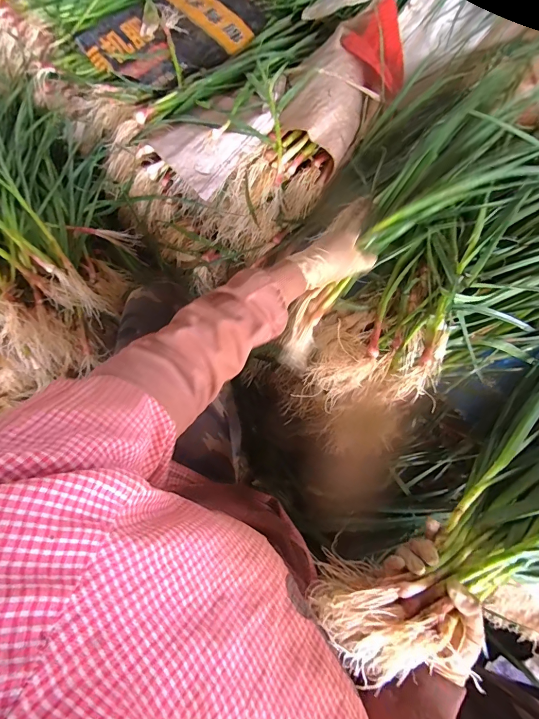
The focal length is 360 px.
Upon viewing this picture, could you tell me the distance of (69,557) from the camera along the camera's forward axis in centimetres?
17.2

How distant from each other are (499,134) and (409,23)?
0.477 m

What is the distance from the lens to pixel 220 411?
1.719ft

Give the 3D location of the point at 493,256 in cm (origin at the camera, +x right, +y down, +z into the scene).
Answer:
(32.8, -15.1, 52.4)

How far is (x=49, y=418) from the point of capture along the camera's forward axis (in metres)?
0.224

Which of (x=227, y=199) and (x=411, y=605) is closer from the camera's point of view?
(x=411, y=605)

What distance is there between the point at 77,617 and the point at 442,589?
328 millimetres

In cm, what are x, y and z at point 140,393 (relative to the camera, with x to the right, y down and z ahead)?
(-10.5, 2.7, 29.1)

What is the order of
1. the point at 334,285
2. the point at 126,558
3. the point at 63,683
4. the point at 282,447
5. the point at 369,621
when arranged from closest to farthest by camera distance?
the point at 63,683, the point at 126,558, the point at 369,621, the point at 334,285, the point at 282,447

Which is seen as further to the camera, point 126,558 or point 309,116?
point 309,116

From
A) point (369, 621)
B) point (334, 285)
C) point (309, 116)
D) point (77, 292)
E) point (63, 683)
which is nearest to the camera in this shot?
point (63, 683)

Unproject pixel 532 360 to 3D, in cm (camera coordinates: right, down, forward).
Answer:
(37.8, 0.0, 51.9)

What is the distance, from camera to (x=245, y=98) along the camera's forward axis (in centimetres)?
63.5

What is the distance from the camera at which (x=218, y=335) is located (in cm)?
37.9

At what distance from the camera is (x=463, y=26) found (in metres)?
0.764

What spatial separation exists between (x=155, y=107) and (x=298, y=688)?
2.641 ft

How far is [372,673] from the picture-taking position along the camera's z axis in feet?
1.080

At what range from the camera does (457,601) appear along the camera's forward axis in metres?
0.346

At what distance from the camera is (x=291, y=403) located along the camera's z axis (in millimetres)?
613

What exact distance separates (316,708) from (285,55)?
96.9cm

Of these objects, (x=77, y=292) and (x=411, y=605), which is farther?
(x=77, y=292)

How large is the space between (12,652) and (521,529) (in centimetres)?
45.9

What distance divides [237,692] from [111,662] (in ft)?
0.269
